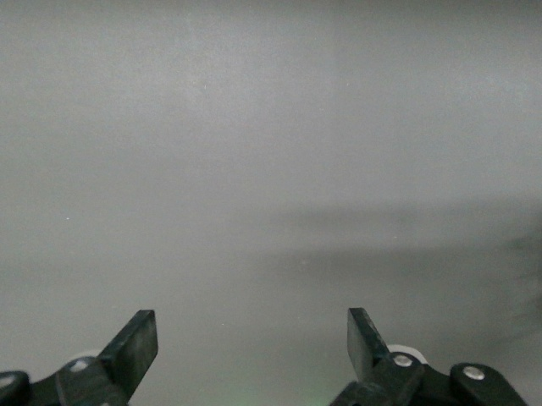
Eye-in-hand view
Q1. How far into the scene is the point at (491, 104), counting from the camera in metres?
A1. I'd say 0.496 m.

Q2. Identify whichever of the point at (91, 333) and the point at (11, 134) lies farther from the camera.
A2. My answer is the point at (91, 333).

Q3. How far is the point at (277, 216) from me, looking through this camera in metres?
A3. Close to 0.537 m.

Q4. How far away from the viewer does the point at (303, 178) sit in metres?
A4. It's roughly 0.523 m from the lens.

